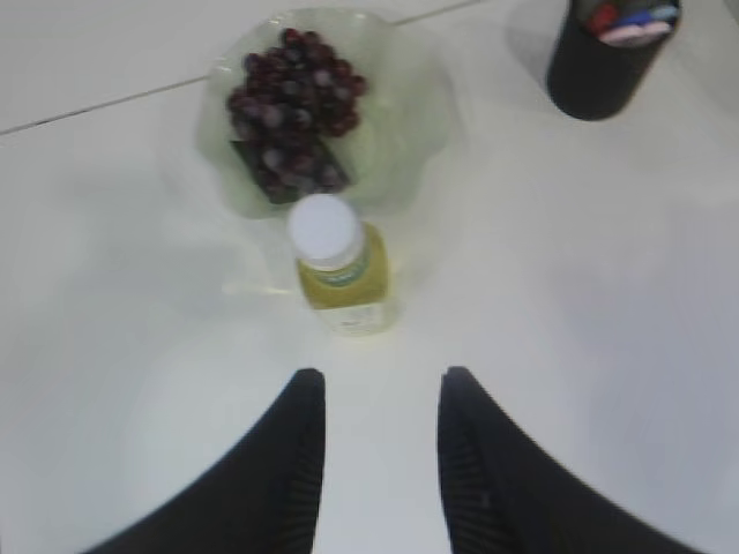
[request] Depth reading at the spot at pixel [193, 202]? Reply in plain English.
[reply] Looking through the camera, the spot at pixel [193, 202] is about 21.2 inches away.
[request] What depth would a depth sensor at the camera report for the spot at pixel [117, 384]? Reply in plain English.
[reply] From the lens, the spot at pixel [117, 384] is about 19.6 inches away.
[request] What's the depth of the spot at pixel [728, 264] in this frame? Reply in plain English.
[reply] The distance between the lens and the spot at pixel [728, 264] is 18.9 inches.
